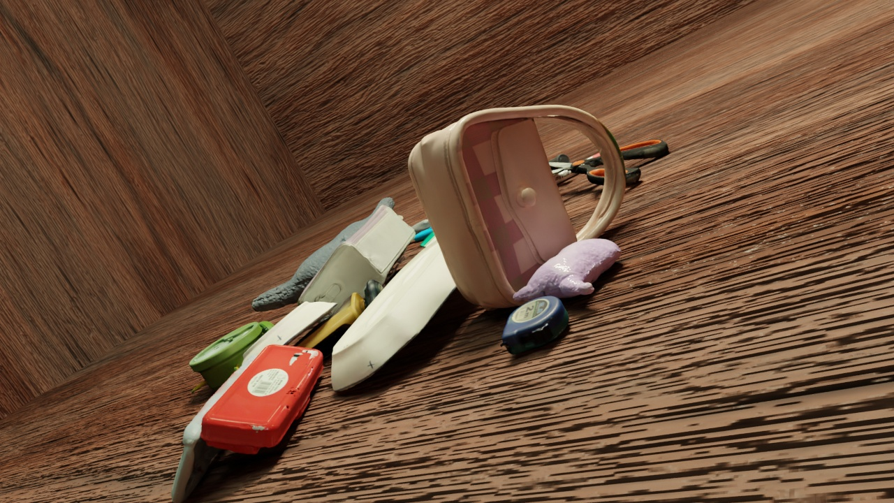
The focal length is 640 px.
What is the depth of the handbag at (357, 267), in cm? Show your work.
Edges: (299, 303), (393, 209)
True size: about 21.4 cm
Apparent size = sqrt((393 - 299)^2 + (303 - 209)^2) = 133 px
Depth = focal length * true size / apparent size = 640 * 21.4 / 133 = 103.0 cm
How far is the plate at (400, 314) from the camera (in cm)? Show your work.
Edges: (445, 260), (332, 388)
True size: about 19.5 cm
Apparent size = sqrt((445 - 332)^2 + (388 - 260)^2) = 171 px
Depth = focal length * true size / apparent size = 640 * 19.5 / 171 = 73.0 cm
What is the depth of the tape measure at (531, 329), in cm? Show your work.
Edges: (502, 341), (565, 309)
True size: about 6.0 cm
Apparent size = sqrt((565 - 502)^2 + (341 - 309)^2) = 71 px
Depth = focal length * true size / apparent size = 640 * 6.0 / 71 = 54.1 cm
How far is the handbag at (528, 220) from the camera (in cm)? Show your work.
Edges: (432, 228), (620, 149)
True size: about 21.3 cm
Apparent size = sqrt((620 - 432)^2 + (228 - 149)^2) = 204 px
Depth = focal length * true size / apparent size = 640 * 21.3 / 204 = 66.8 cm
